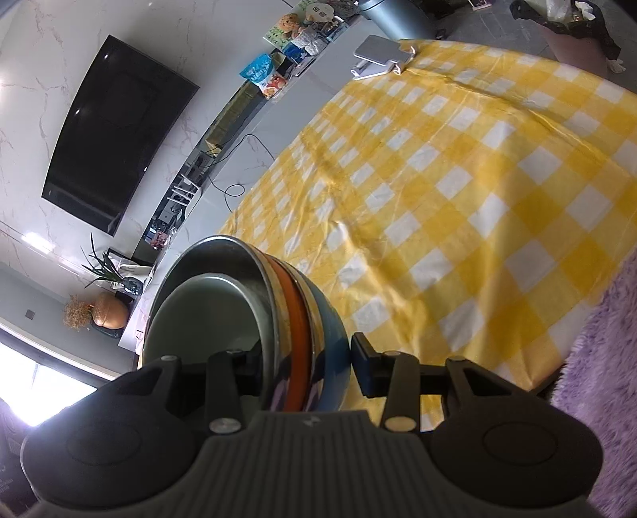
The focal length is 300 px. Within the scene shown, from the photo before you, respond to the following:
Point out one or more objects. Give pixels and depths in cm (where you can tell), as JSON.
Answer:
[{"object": "purple fluffy fabric", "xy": [605, 359]}, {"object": "green bowl", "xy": [199, 319], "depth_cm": 16.7}]

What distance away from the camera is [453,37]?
96.4 centimetres

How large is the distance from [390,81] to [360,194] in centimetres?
22.5

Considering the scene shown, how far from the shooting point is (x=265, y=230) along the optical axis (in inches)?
18.33

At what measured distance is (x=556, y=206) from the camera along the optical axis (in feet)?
0.485

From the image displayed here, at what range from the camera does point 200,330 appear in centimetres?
16.7

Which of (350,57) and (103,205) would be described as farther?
(103,205)

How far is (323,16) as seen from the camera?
1.159 m

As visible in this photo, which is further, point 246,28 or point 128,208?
point 128,208

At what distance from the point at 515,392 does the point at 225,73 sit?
1784mm

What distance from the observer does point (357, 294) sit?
261 millimetres

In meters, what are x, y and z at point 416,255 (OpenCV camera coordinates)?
(0.082, -0.010, 0.230)

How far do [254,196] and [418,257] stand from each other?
42.1cm

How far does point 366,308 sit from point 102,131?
1.817 m

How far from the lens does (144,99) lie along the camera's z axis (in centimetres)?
124.1

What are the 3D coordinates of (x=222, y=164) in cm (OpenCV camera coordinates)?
(-49.8, -56.4, 151.1)

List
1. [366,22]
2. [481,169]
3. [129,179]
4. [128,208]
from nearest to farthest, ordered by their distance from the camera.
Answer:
[481,169] → [366,22] → [129,179] → [128,208]

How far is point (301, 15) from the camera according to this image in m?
1.174
